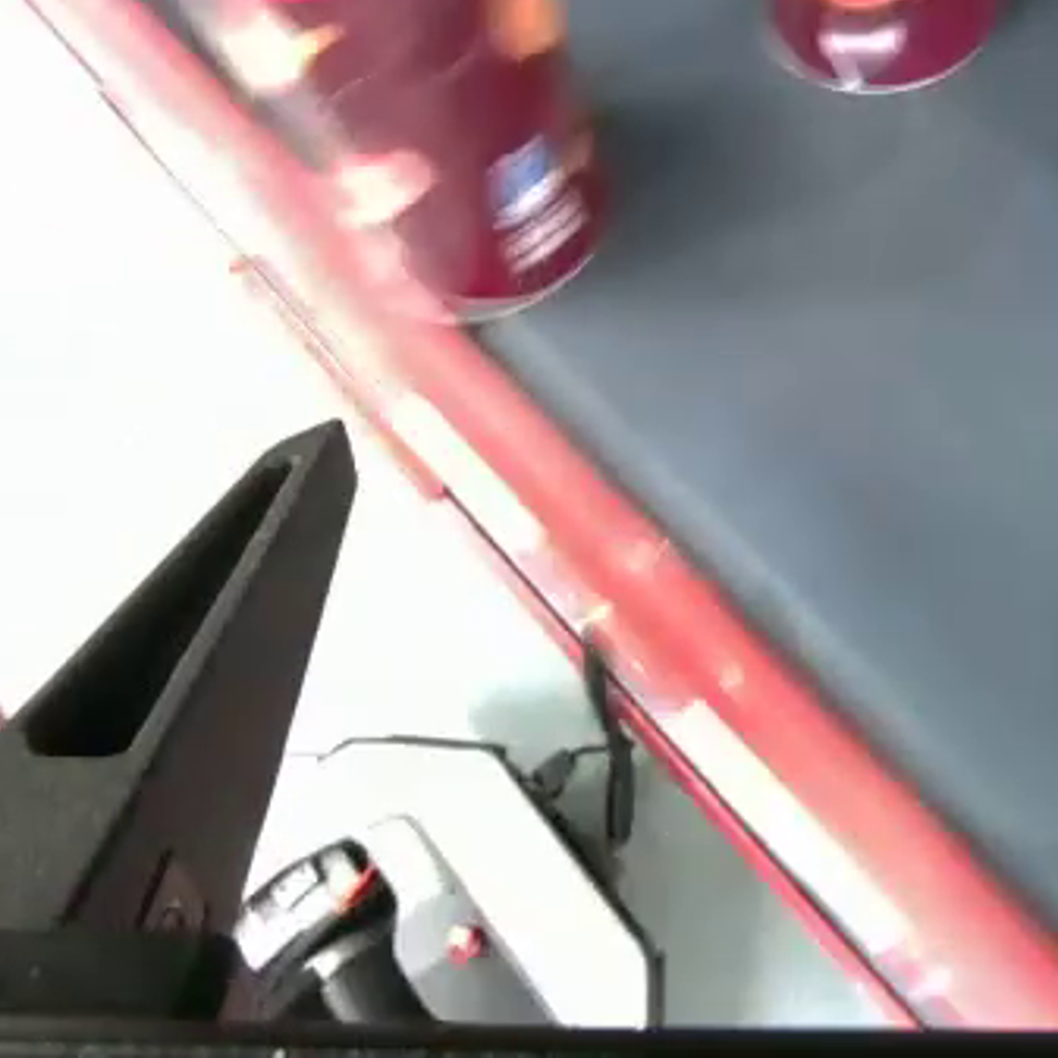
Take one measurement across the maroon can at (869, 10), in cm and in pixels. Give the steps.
Actual span ≈ 5.9 cm
Edge pixels: (773, 10), (996, 10)
Span in pixels = 996 − 773 = 223 px
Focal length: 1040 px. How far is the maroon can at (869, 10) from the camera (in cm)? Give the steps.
Depth = focal length × actual span / span in pixels = 1040 × 5.9 / 223 = 27.5 cm
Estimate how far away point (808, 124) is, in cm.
28.6
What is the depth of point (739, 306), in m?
0.266
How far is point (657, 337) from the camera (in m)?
0.265
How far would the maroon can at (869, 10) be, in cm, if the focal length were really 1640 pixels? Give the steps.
Depth = focal length × actual span / span in pixels = 1640 × 5.9 / 223 = 43.4 cm
